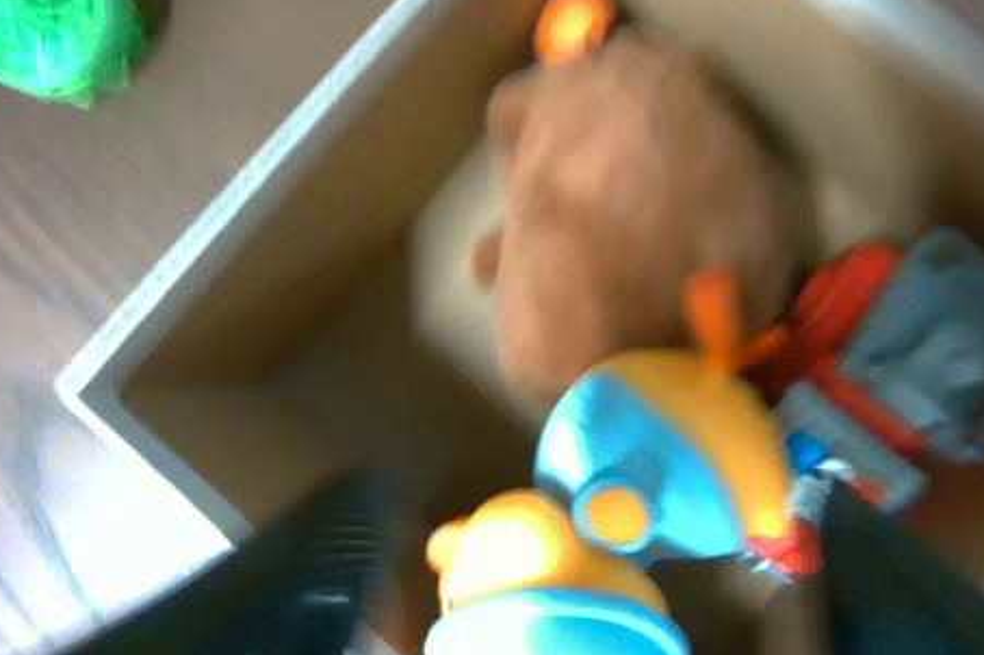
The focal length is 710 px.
Comparing the blue-and-yellow toy and the plush, the object at the greater distance from the gripper's fingertips is the plush.
To bring the container located at <285, 363> to the horizontal middle of the image, push it to the right.
toward the container located at <285, 363>, the camera-relative depth direction for the blue-and-yellow toy: farther
the on-screen vertical direction for getting the plush to the container located at <285, 363> is down
